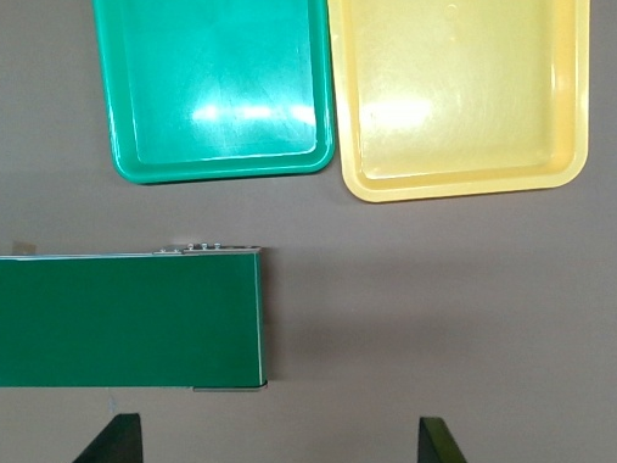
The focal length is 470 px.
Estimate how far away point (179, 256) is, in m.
0.501
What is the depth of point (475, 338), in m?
0.568
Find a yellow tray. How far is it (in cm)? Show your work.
Pixel: (460, 57)
Edge pixels: (335, 82), (587, 82)
Apparent span = 587 - 335 = 252 px
True span ≈ 26.6 cm
Depth = focal length · true span / apparent span = 470 · 26.6 / 252 = 49.6 cm
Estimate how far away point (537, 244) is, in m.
0.545
